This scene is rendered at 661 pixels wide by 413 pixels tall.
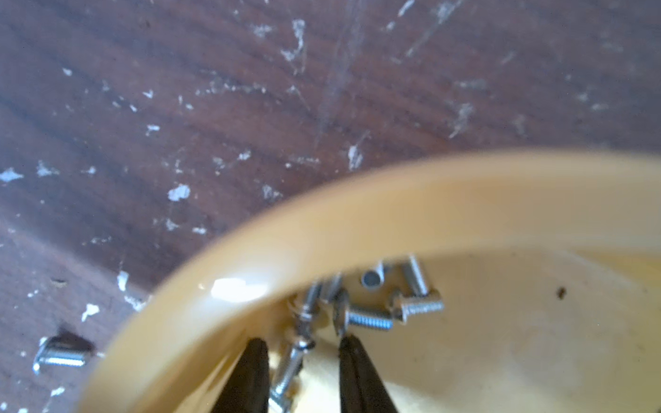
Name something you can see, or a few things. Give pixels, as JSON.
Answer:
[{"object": "storage box", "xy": [409, 209]}]

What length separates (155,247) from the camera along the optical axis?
10.0 centimetres

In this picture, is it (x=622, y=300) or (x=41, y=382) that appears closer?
(x=622, y=300)

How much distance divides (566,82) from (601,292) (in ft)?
0.168

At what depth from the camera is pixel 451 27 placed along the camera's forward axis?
0.078m

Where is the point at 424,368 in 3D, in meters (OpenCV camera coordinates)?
(0.027, 0.044, 0.101)

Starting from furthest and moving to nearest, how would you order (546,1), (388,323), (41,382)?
(41,382) → (388,323) → (546,1)

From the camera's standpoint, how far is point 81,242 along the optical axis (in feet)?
0.337

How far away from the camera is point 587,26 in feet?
0.249

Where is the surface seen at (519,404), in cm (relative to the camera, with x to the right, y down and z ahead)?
(5.3, 5.3, 10.2)

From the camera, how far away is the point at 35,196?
3.94 inches

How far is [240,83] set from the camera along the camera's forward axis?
0.085m

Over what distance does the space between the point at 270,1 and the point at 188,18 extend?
0.95 inches

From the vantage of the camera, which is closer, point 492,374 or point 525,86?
point 525,86

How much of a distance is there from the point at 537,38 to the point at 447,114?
2.5cm

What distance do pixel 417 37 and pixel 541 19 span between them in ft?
0.089

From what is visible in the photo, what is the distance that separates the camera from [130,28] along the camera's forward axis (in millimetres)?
83

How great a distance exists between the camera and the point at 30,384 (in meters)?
0.121
